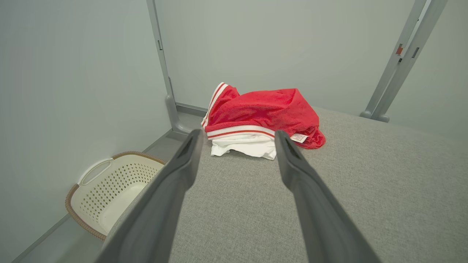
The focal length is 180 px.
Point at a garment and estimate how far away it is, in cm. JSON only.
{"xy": [244, 118], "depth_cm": 34.0}
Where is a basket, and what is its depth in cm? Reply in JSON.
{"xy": [114, 180], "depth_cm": 60.3}
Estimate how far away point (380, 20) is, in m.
0.561
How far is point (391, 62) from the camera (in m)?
0.612
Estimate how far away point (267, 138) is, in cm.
34.5
